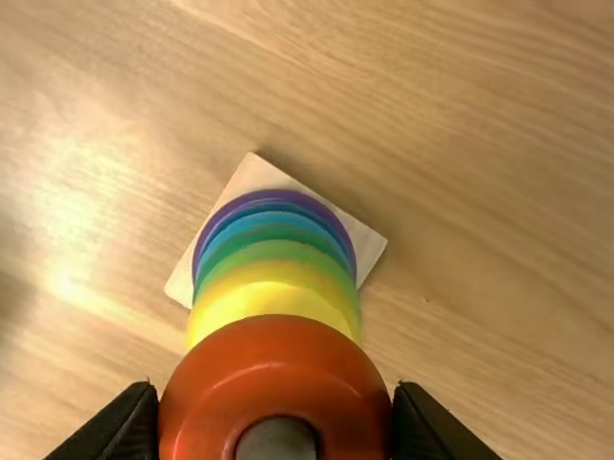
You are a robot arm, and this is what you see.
How far away from the viewer does the table at 512,113 sit?
A: 41 cm
B: 26 cm
B: 26 cm
Checking: how far is the spot at pixel 450,92 from my camera right now?
A: 26 cm
B: 12 cm
A: 26 cm
Find the distance between the spot at pixel 603,421 and the camera.
A: 11 cm
B: 29 cm
C: 18 cm
B: 29 cm
Kindly provide the distance between the spot at pixel 347,183 and the spot at pixel 450,92.
A: 7 cm
B: 2 cm
C: 5 cm
D: 3 cm
A: 7 cm
camera to the spot at pixel 342,33 distance pls
A: 48 cm
B: 174 cm
C: 91 cm
D: 25 cm
D: 25 cm
